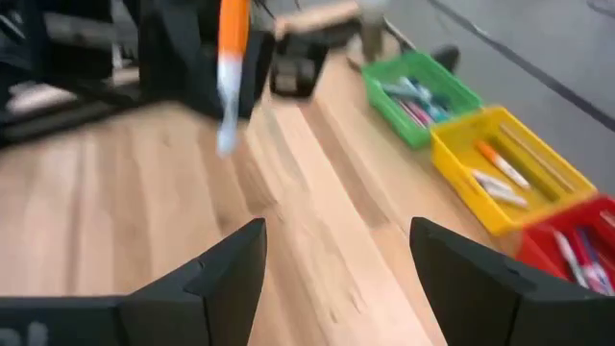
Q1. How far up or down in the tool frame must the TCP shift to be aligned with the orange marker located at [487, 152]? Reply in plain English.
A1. Go 6.7cm down.

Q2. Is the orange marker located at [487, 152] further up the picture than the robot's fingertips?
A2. Yes.

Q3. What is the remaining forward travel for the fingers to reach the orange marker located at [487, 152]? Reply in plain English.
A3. About 32.2cm.

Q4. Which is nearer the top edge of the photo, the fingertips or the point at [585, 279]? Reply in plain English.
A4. The fingertips are nearer the top of the photo than the point at [585, 279].

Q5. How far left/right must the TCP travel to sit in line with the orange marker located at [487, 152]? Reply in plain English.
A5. Just about 24.0cm right.

